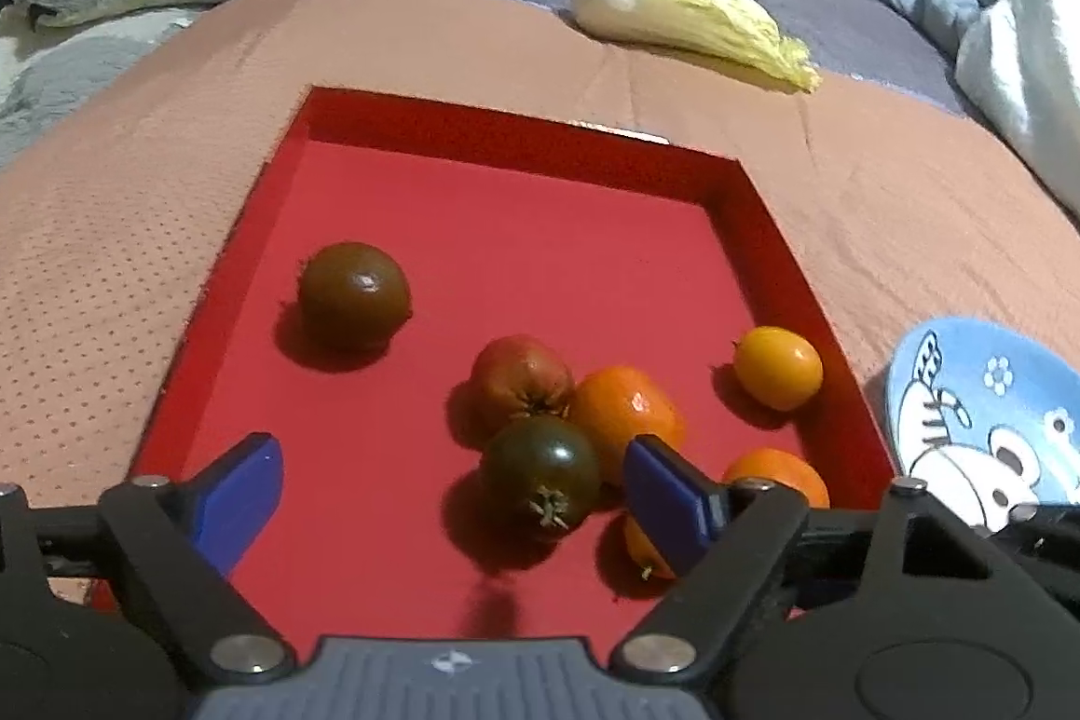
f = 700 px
Query: Check this for me: is the dark green tomato at (540, 468) narrower than 86 mm?
a: No
b: Yes
Result: b
Query: With the dark green tomato at (540, 468) as the fixed target, is the napa cabbage moved down or up in the image?
a: down
b: up
Result: a
Query: How do I get the napa cabbage at (690, 12) to the location of the blue cartoon plate at (1016, 436)? Answer in camera directions: left/right, up/down, forward/back.
a: left 101 mm, then down 301 mm, then back 246 mm
b: right 101 mm, then down 301 mm, then back 246 mm
c: left 101 mm, then up 301 mm, then back 246 mm
d: right 101 mm, then up 301 mm, then back 246 mm
Result: b
Query: To get to the blue cartoon plate at (1016, 436), what vertical direction in the photo does the red tray at (764, 222) need to move in?
a: up
b: down
Result: b
Query: If the red tray at (764, 222) were pushed to the dark green tomato at (540, 468), would it move closer to the viewer or farther from the viewer?
a: farther
b: closer
Result: b
Query: The red tray at (764, 222) stays where it is. Does the blue cartoon plate at (1016, 436) need to be moved left or right to reach it?
a: left
b: right
Result: a
